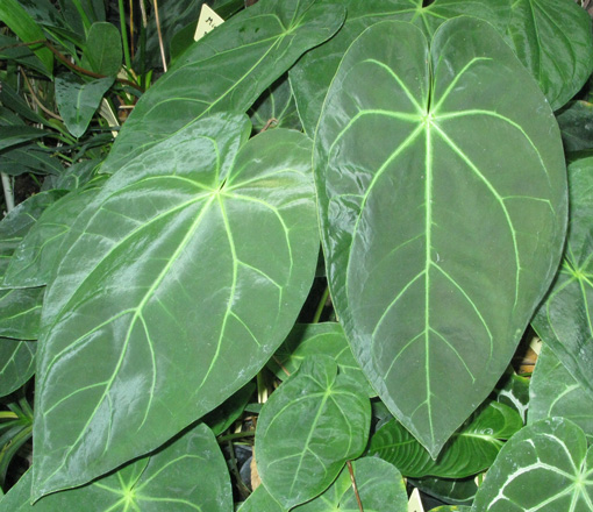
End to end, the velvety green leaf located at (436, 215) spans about 340 mm.
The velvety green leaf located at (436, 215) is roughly 197 mm across.
